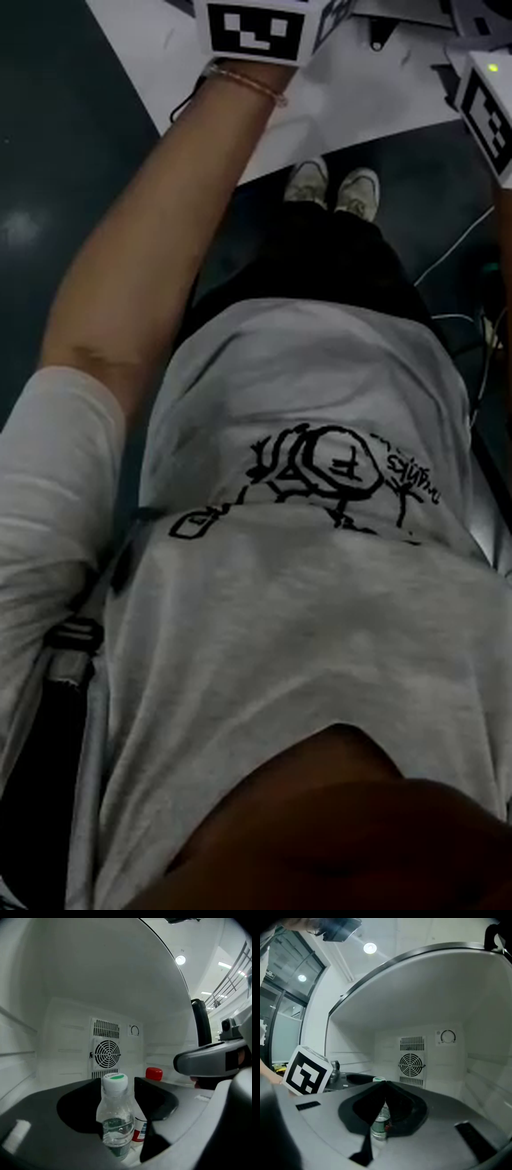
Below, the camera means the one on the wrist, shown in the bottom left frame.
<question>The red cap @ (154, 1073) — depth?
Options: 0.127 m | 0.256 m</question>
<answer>0.127 m</answer>
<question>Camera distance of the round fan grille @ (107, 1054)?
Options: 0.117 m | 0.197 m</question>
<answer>0.197 m</answer>
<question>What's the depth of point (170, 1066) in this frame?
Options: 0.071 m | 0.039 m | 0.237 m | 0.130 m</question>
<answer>0.237 m</answer>
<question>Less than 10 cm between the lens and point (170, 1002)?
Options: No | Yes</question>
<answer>No</answer>
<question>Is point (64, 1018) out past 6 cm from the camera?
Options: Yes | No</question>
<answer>Yes</answer>
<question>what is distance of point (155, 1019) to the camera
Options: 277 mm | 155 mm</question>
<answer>277 mm</answer>
